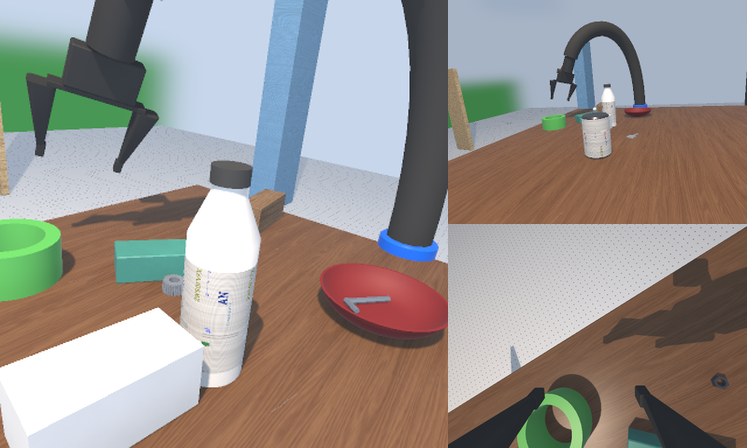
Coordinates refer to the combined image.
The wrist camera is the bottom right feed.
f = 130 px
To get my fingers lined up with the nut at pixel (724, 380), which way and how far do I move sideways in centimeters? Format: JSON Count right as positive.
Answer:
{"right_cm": 18.7}
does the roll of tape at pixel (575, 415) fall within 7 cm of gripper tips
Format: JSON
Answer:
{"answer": false}
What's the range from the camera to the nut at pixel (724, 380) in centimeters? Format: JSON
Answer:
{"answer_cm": 18.9}
